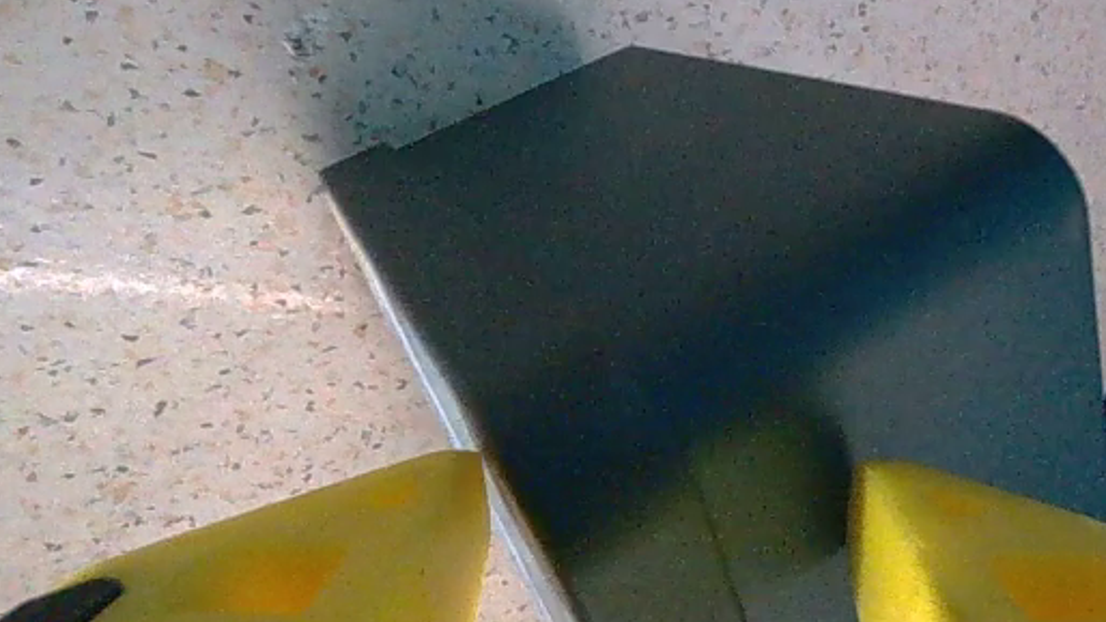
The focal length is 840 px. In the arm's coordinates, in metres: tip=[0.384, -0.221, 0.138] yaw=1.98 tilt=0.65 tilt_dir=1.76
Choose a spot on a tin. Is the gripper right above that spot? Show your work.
Tin: at (784, 259)
Where the gripper would land: (665, 500)
Offset right in the image ~ 0.022 m
Offset up in the image ~ 0.020 m
Image right, in the arm's axes = (cos(yaw), sin(yaw)) = (cos(1.98), sin(1.98)) = (-0.398, 0.917)
Image up, in the arm's axes = (-sin(yaw), cos(yaw)) = (-0.917, -0.398)
Move = offset right * image right + offset up * image up = 0.022 * (-0.398, 0.917) + 0.020 * (-0.917, -0.398) = (-0.027, 0.012) m
New position = tip + move = (0.384, -0.221) + (-0.027, 0.012) = (0.357, -0.209) m
Distance to move = sqrt((-0.027)**2 + 0.012**2) = 0.030 m
Lined up (within 0.02 m)? 0.030 >= 0.02, so no
